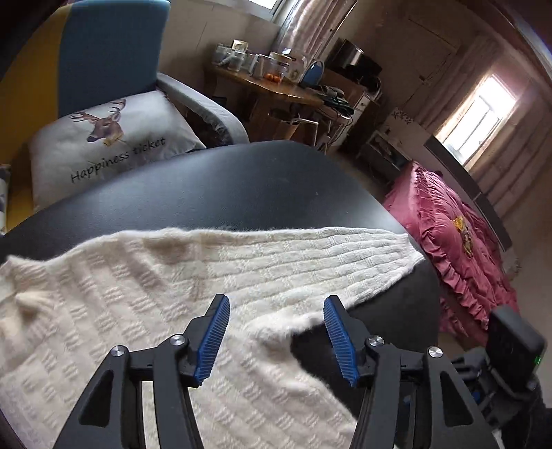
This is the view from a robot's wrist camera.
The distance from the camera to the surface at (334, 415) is 148 millimetres.
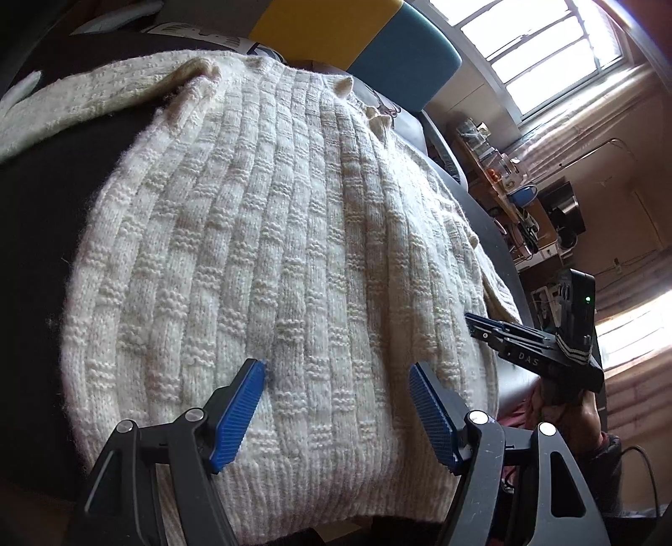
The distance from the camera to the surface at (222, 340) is 116 millimetres.
